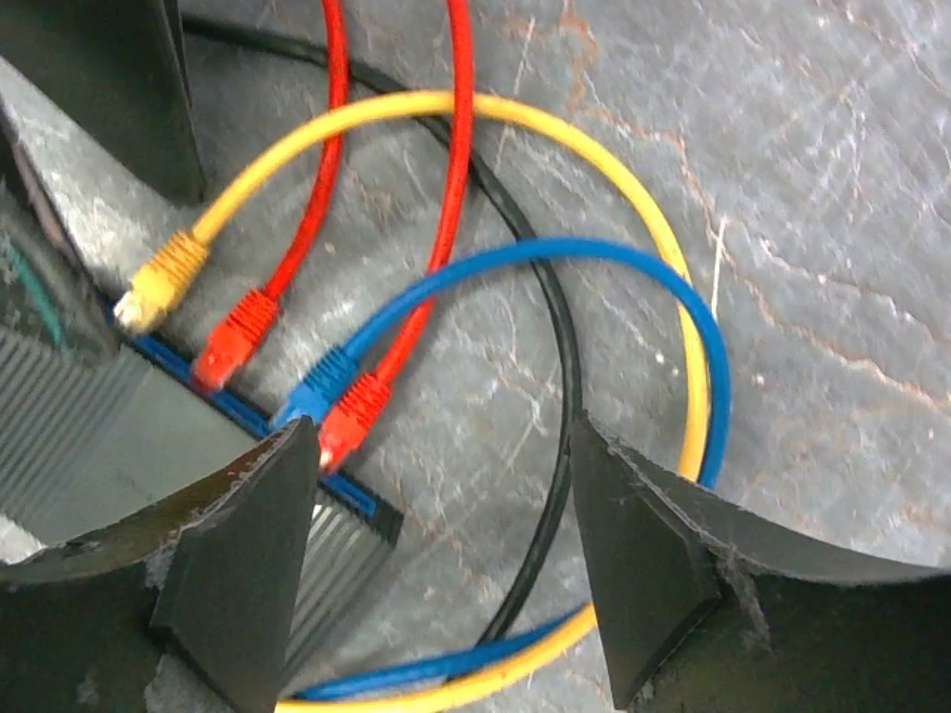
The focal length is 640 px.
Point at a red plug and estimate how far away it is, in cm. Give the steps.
Pixel: (241, 330)
Edges: (200, 387), (267, 295)
Apparent span = √((267 − 200)² + (387 − 295)²) = 114 px
Physical span ≈ 3.4 cm
Distance = focal length × physical span ÷ apparent span = 640 × 3.4 ÷ 114 = 19.1 cm
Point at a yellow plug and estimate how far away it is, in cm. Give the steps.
Pixel: (162, 281)
Edges: (142, 265), (179, 302)
Apparent span = √((179 − 142)² + (302 − 265)²) = 52 px
Physical span ≈ 1.5 cm
Distance = focal length × physical span ÷ apparent span = 640 × 1.5 ÷ 52 = 18.5 cm
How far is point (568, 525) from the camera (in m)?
0.220
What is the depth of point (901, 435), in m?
0.219
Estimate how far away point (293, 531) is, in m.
0.124
